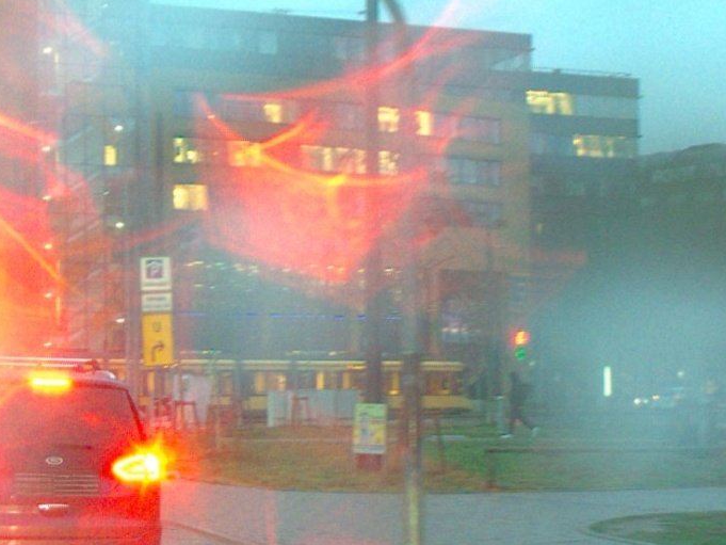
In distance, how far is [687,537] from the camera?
16.8 m

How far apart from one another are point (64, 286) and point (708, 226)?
12743 millimetres

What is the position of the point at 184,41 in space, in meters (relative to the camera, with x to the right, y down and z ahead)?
(-3.15, -3.87, 30.47)

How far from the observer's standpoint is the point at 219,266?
3078 cm

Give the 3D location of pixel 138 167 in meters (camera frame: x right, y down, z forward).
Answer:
(-3.99, -1.77, 30.53)

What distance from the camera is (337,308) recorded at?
31.0 meters

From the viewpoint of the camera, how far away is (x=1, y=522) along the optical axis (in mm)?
11560

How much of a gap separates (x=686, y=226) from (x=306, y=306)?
312 inches

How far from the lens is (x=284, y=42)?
30.7m

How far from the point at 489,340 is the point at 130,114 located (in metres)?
38.1

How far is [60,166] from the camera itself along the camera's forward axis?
1191 inches

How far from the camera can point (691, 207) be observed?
34.5m

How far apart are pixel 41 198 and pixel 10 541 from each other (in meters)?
19.3

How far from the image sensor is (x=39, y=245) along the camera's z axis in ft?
99.3

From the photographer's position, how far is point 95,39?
30305mm

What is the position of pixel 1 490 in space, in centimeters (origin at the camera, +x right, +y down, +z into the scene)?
(-248, 142, 1160)

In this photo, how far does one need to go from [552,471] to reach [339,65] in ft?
25.4
